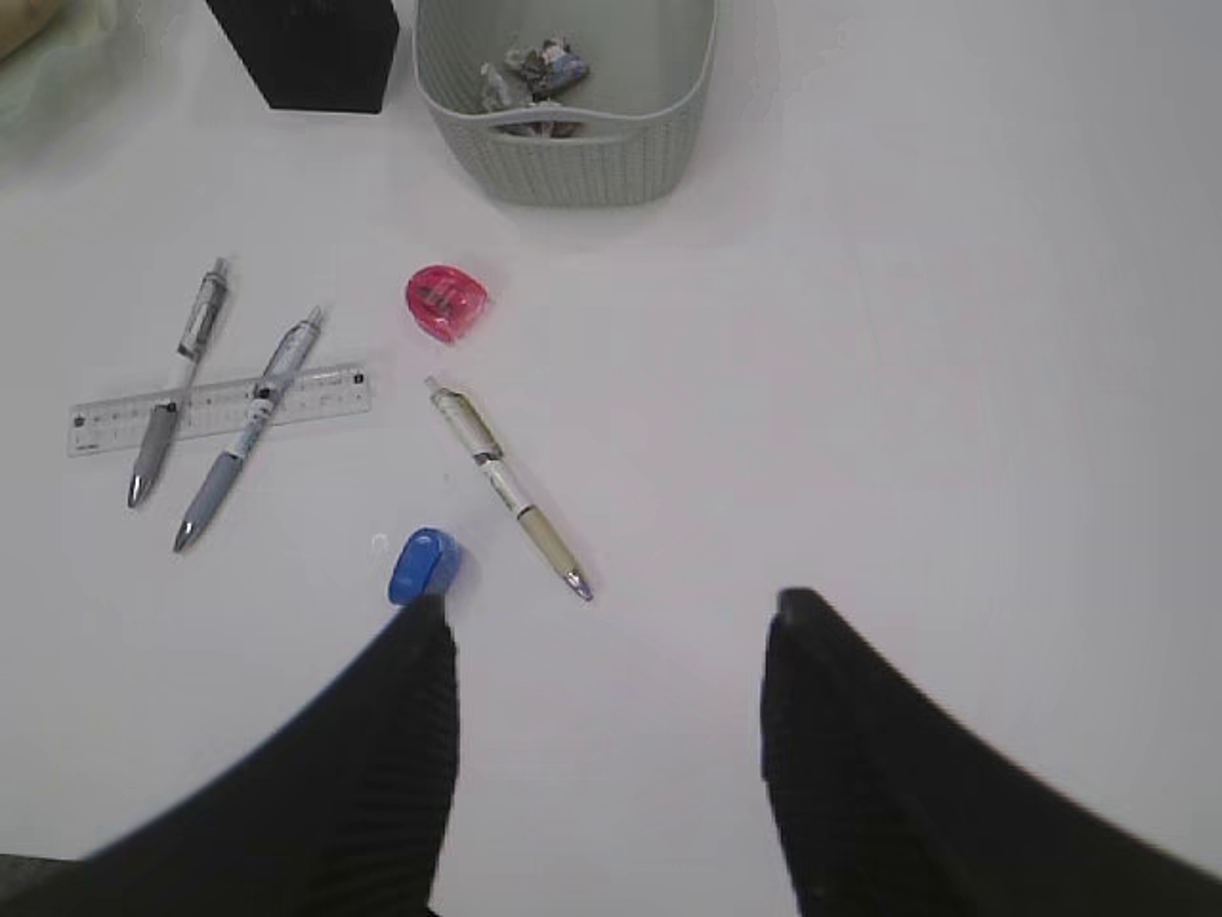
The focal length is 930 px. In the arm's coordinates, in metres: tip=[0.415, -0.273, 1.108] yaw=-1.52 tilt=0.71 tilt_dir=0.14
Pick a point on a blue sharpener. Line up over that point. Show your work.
Blue sharpener: at (422, 566)
Going straight down, the gripper lands at: (652, 672)
Offset right in the picture ≈ -0.105 m
Offset up in the picture ≈ 0.048 m
Picture right, in the arm's axes = (cos(yaw), sin(yaw)) = (cos(-1.52), sin(-1.52)) = (0.051, -0.999)
Picture up, in the arm's axes = (-sin(yaw), cos(yaw)) = (0.999, 0.051)
Move = offset right × picture right + offset up × picture up = -0.105 × (0.051, -0.999) + 0.048 × (0.999, 0.051) = (0.043, 0.107) m
Goal = tip + move = (0.415, -0.273) + (0.043, 0.107) = (0.458, -0.166) m
Length of the move = √(0.043² + 0.107²) = 0.115 m
Lined up before moving (within 0.02 m)? 0.115 ≥ 0.02, so no
